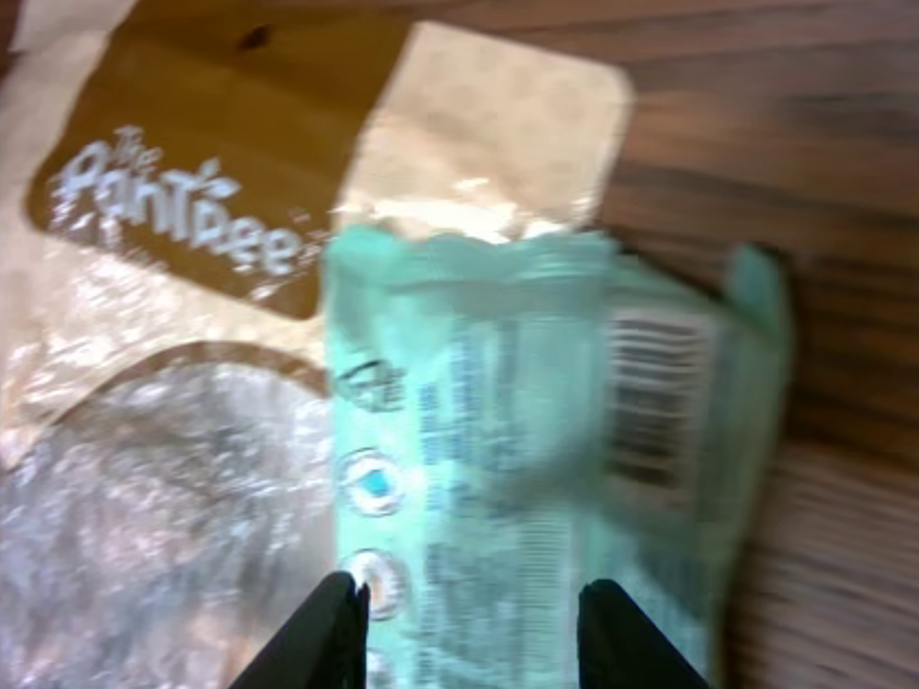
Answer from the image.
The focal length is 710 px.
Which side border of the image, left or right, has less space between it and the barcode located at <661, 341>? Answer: Right
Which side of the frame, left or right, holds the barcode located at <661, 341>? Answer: Right
